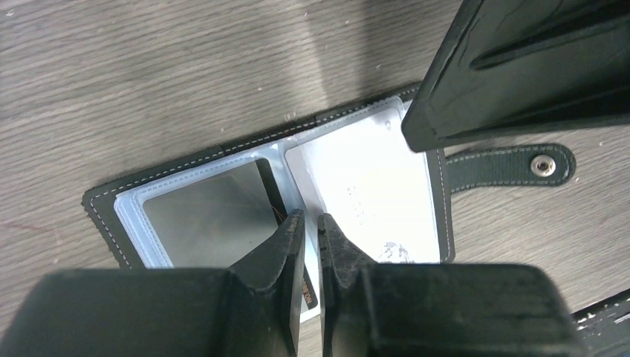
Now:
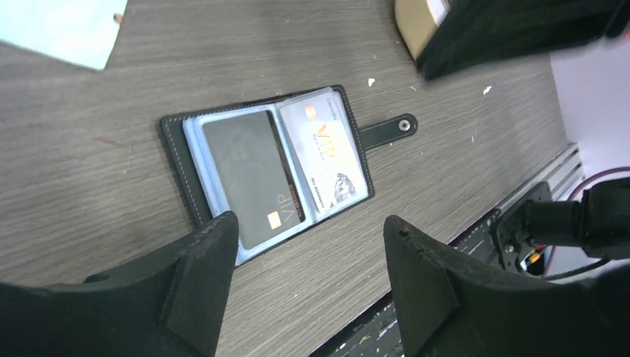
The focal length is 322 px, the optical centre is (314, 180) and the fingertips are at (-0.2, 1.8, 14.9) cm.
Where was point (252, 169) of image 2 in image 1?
[231, 255]
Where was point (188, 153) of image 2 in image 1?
[127, 240]
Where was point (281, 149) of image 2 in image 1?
[284, 217]
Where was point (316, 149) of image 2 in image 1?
[349, 209]
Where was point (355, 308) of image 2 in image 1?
out of view
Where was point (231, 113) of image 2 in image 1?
[193, 175]
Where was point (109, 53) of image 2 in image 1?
out of view
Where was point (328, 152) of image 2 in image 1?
[370, 210]
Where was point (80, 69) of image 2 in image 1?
out of view
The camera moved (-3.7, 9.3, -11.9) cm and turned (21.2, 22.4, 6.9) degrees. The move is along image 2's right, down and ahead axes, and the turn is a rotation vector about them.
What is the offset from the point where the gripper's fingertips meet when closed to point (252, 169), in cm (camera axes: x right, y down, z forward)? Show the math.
In image 1: (231, 255)
Lens distortion: small
Corrected for the turn = (231, 255) rotated by (-21.2, -22.4, -6.9) degrees = (57, 464)
Disparity in y = 464 - 169 = 295 px
Pixels from centre = 464 - 180 = 284 px
Depth = (focal length * move down - pixels from centre * move ahead) / disparity = (322 * 9.3 - 284 * (-11.9)) / 295 = (2994.6 - (-3379.6)) / 295 = 6374.2 / 295 = 21.6 cm
Right of the camera = (x - centre x) * depth / focal length = (252 - 314) * 21.6 / 322 = -4.2 cm
Down from the camera = (y - centre y) * depth / focal length = (169 - 180) * 21.6 / 322 = -0.7 cm
Offset = (right, down, depth) - fingertips = (-4.2, -0.7, 21.6) - (-0.2, 1.8, 14.9) = (-4.0, -2.5, 6.7) cm
Between the fingers? no
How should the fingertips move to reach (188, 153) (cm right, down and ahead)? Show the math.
In image 1: (127, 240)
Lens distortion: small
Corrected for the turn = (127, 240) rotated by (-21.2, -22.4, -6.9) degrees = (-166, 504)
Disparity in x = -166 - 188 = -354 px
Pixels from centre = -166 - 314 = -480 px
Depth = (focal length * move right - pixels from centre * move ahead) / disparity = (322 * (-3.7) - (-480) * (-11.9)) / (-354) = (-1191.4 - 5712) / (-354) = -6903.4 / (-354) = 19.5 cm
Right of the camera = (x - centre x) * depth / focal length = (188 - 314) * 19.5 / 322 = -7.6 cm
Down from the camera = (y - centre y) * depth / focal length = (153 - 180) * 19.5 / 322 = -1.6 cm
Offset = (right, down, depth) - fingertips = (-7.6, -1.6, 19.5) - (-0.2, 1.8, 14.9) = (-7.4, -3.4, 4.6) cm
Between the fingers? no
